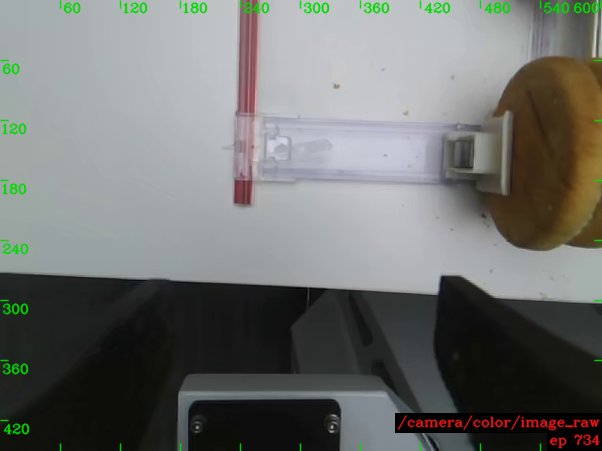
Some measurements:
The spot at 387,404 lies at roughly 10.2in from the camera.
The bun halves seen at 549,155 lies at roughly 7.6in from the camera.
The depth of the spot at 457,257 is 10.8in.
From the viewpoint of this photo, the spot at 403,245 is 10.8in away.
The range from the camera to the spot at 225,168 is 10.6in.
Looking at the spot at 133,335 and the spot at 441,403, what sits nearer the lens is the spot at 133,335.
